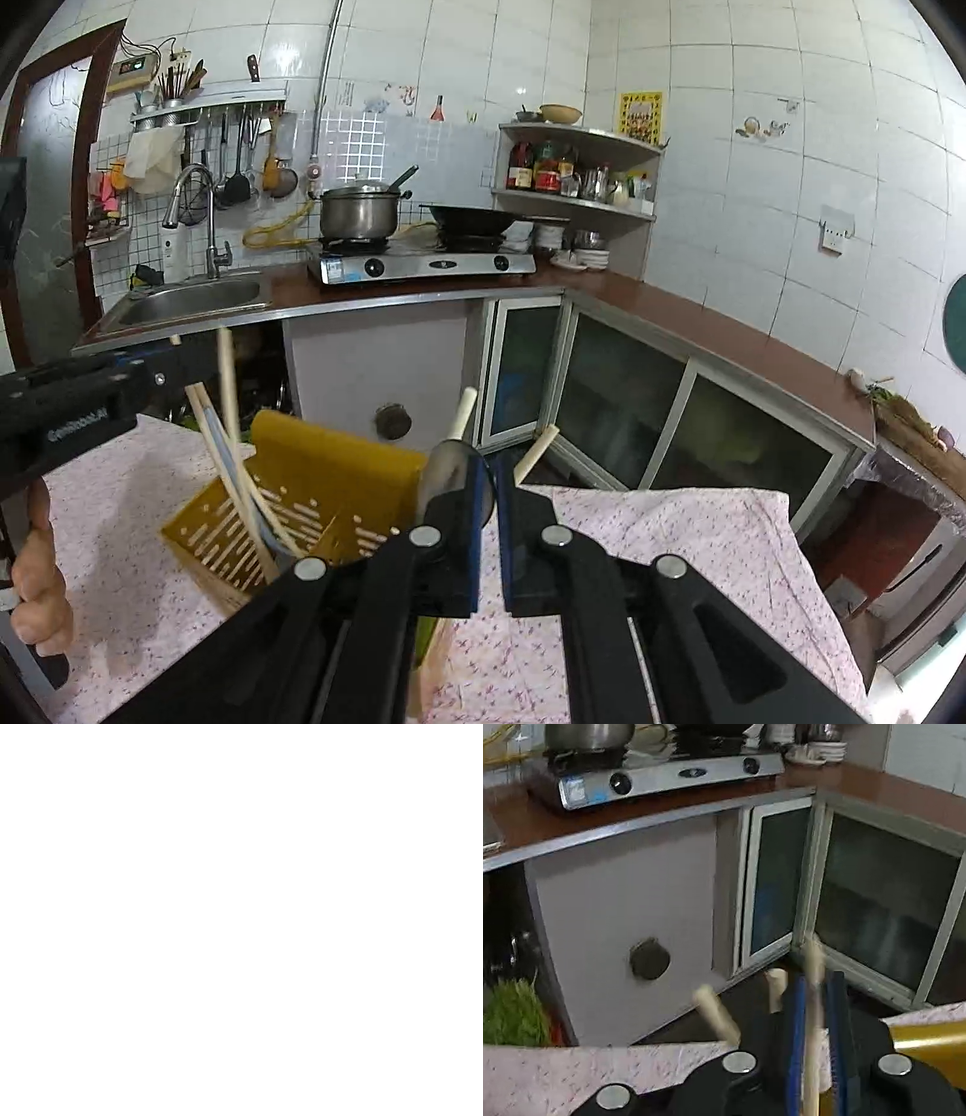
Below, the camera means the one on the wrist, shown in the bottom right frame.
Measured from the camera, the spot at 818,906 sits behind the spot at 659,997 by 19.0 cm.
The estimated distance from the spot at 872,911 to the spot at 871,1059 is 128.3 cm.
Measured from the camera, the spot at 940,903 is 105.7 cm away.
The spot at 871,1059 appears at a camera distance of 8.3 cm.
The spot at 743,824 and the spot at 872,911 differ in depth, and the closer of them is the spot at 743,824.
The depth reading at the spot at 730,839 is 111.8 cm.
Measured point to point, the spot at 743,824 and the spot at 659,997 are 58.1 cm apart.
